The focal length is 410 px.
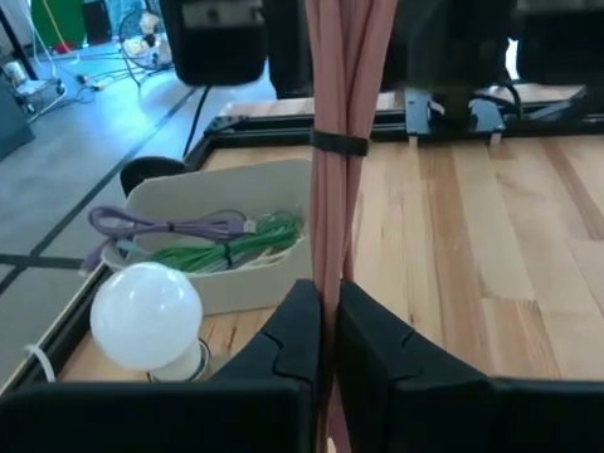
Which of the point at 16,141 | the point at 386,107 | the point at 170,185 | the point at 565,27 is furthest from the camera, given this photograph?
the point at 16,141

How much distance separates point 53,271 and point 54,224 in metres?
0.412

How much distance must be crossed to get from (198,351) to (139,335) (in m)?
0.048

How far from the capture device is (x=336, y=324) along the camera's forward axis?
3.58 inches

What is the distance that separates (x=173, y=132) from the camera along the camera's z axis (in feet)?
9.100

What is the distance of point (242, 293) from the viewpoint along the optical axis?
0.353 metres

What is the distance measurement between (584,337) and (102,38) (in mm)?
4335

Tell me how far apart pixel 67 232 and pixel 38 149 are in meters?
1.309

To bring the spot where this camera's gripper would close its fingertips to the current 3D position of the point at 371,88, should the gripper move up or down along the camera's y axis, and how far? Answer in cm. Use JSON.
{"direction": "up", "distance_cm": 5.0}

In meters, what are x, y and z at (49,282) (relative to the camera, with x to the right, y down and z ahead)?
(-1.088, 0.241, 1.707)

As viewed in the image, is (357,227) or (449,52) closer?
(449,52)

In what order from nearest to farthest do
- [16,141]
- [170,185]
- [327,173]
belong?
[327,173] → [170,185] → [16,141]

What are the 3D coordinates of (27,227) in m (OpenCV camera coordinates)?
(-1.451, 0.003, 2.086)

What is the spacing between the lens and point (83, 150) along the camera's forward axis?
276.2 cm

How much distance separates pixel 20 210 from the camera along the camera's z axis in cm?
222.5

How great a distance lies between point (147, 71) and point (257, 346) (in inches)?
162.36

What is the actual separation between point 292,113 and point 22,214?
2166mm

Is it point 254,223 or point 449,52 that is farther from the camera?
point 254,223

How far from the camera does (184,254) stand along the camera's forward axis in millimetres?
387

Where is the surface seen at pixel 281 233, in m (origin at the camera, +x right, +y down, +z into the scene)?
(-0.022, 0.007, 0.421)

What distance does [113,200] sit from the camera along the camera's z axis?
2178mm

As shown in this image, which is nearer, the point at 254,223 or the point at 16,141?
the point at 254,223

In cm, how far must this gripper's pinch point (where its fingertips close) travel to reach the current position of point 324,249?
2.1

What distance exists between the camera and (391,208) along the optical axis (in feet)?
1.545

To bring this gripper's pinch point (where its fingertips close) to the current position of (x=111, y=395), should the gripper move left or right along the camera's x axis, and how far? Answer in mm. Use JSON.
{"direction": "left", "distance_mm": 23}

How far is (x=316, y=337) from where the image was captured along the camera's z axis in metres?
0.073

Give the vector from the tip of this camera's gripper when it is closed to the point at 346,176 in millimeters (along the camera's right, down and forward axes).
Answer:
(3, -31, -18)
